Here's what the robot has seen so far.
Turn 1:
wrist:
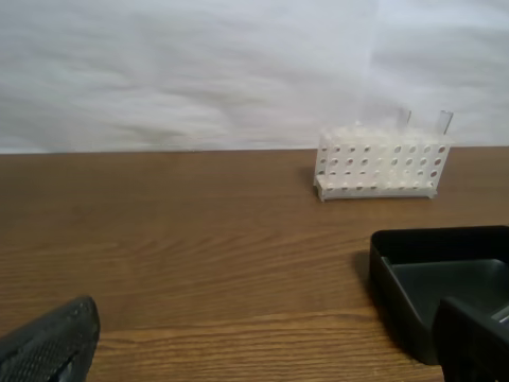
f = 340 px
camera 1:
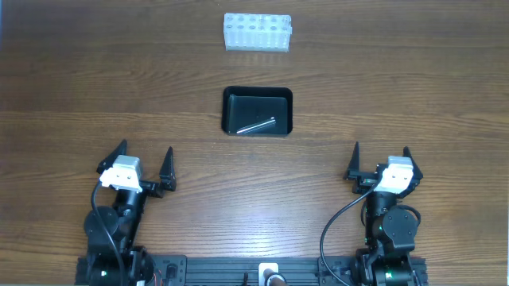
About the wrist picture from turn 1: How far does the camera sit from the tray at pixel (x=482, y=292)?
roughly 34.5 cm
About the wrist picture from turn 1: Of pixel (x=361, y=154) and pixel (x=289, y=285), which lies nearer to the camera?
pixel (x=289, y=285)
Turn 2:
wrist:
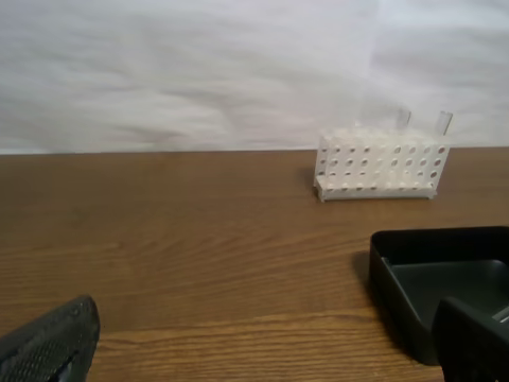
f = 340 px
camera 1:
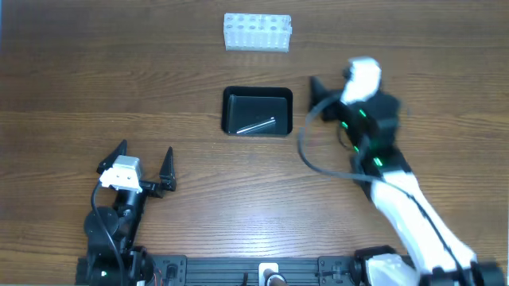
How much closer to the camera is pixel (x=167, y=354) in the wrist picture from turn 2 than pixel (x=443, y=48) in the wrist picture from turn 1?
31.3 cm
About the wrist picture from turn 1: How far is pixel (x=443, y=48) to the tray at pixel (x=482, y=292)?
roughly 44.3 cm
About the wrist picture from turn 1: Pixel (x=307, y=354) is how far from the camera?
roughly 28.1 cm
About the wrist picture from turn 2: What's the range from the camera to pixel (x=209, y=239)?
roughly 41.2 cm
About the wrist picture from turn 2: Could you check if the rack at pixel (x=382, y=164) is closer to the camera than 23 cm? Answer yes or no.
no
